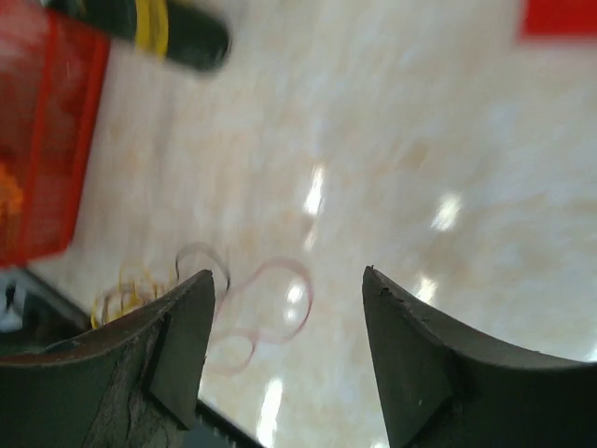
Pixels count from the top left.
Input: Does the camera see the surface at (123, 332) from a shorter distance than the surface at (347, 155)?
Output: Yep.
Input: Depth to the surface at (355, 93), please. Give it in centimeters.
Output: 27.1
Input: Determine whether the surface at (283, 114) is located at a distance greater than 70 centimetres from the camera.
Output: Nope.
